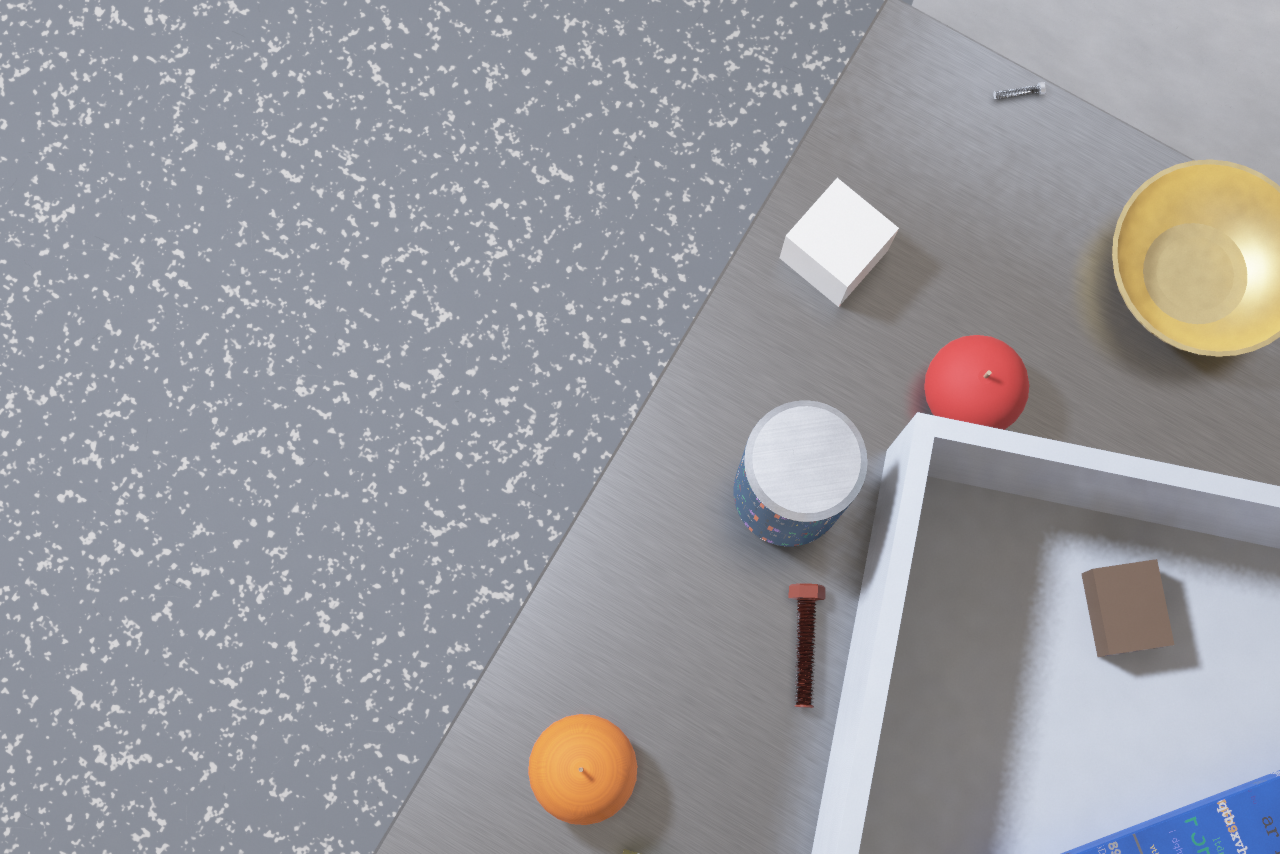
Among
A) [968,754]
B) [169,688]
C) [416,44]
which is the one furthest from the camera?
[416,44]

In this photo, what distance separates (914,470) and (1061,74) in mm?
602

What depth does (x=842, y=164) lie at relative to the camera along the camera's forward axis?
1.106 metres

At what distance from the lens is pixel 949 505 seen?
1.064m

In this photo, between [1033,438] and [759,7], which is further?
[759,7]

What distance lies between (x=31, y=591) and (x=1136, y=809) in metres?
1.132

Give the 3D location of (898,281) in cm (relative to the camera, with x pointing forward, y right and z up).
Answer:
(109.2, 15.9, 8.9)

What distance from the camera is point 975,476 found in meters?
1.037

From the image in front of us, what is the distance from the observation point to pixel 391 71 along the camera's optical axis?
183.5 centimetres

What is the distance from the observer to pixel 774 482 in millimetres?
946

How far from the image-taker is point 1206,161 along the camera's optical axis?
3.489 ft

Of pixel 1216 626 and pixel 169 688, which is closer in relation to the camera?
pixel 1216 626

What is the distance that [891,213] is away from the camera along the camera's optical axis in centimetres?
110.0

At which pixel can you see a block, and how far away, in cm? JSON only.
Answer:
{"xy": [1127, 608], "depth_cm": 102.5}

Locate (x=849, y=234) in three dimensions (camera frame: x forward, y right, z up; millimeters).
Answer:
(1049, 124, 114)

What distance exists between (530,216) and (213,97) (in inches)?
13.85

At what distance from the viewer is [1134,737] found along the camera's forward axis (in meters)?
1.039

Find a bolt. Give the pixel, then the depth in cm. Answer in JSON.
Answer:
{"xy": [805, 638], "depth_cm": 104.0}

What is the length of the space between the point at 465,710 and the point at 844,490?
0.269 meters
